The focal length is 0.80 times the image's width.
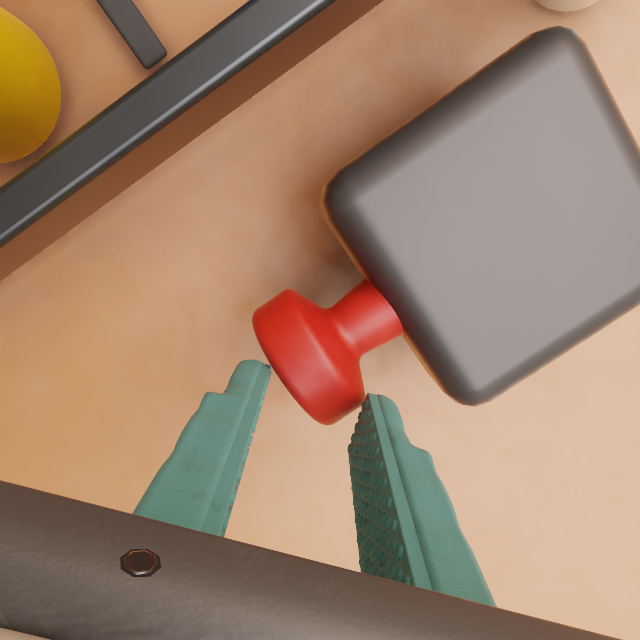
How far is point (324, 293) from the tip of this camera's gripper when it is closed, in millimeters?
78

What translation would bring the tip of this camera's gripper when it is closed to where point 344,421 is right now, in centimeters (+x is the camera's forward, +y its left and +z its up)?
(7.8, -1.6, -2.0)

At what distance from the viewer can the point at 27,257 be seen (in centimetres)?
20.6

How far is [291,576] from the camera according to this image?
0.220 feet

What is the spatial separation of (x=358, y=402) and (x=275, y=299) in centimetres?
4.7

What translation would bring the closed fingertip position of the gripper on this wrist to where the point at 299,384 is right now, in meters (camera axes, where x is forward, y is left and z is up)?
(-0.012, 0.003, 0.010)

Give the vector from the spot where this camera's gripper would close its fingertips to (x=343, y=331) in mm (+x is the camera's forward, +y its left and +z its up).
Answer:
(1, -12, 27)

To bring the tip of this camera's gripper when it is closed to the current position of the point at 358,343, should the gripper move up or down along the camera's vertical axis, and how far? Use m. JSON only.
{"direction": "up", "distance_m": 0.023}

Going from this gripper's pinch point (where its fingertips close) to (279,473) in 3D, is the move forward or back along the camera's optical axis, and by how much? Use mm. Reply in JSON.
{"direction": "forward", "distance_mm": 82}

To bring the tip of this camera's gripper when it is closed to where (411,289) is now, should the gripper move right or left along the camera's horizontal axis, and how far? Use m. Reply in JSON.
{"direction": "right", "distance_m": 0.034}

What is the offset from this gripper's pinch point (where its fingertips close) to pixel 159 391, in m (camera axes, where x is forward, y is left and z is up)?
(0.070, 0.075, -0.003)

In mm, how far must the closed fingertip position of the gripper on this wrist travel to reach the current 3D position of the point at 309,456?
89

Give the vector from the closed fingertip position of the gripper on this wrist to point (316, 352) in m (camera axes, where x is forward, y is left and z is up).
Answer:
(-0.013, -0.002, 0.021)

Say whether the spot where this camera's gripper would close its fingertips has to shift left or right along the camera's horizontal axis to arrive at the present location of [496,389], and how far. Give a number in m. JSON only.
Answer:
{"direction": "right", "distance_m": 0.065}

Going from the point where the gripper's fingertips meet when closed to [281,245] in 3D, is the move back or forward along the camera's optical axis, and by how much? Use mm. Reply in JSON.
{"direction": "forward", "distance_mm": 58}

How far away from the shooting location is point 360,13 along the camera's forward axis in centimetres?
19.4

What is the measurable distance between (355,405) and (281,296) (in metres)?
0.047

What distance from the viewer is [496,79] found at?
16.2 centimetres

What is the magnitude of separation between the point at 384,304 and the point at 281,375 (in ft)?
0.142

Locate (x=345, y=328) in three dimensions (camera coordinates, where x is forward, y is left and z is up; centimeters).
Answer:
(18.4, -0.9, -0.3)
